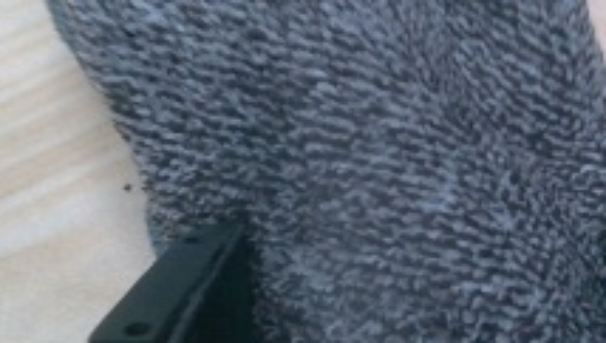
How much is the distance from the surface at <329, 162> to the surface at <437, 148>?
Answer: Around 1.7 cm.
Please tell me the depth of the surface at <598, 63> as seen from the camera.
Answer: Somewhere near 10.3 cm.
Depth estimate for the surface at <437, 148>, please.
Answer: Around 9.3 cm.
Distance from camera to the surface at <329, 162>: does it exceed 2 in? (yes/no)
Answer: yes
